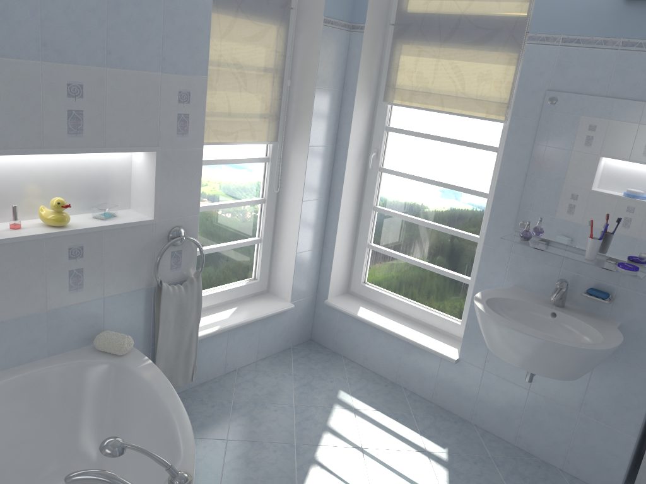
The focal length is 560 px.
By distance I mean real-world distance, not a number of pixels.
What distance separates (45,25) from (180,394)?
1915 mm

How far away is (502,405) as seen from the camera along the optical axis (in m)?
2.98

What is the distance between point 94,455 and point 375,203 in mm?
2124

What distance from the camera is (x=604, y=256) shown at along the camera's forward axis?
2.54 meters

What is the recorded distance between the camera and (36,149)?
83.3 inches

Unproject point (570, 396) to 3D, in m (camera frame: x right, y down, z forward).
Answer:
(1.21, 0.76, 2.73)

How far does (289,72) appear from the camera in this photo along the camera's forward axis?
328cm

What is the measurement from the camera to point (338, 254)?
364 centimetres

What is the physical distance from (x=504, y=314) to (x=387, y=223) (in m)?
1.09

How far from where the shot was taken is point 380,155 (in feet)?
11.5

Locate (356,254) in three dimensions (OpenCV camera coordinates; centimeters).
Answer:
(22, 8, 372)

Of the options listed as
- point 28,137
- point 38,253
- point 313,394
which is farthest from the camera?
point 313,394

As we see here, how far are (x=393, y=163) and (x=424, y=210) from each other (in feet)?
1.17

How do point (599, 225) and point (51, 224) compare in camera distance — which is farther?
point (599, 225)

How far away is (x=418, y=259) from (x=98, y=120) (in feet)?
6.54

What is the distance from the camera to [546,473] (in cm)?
277

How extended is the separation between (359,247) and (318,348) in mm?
728

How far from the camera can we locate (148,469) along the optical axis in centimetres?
218

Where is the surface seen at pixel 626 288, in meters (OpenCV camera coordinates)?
(1.36, 0.21, 2.50)

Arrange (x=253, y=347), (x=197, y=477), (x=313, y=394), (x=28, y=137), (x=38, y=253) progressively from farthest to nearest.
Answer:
(x=253, y=347)
(x=313, y=394)
(x=197, y=477)
(x=38, y=253)
(x=28, y=137)

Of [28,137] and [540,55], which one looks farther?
[540,55]

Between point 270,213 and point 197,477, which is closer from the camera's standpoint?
point 197,477

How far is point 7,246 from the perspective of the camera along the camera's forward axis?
2142mm
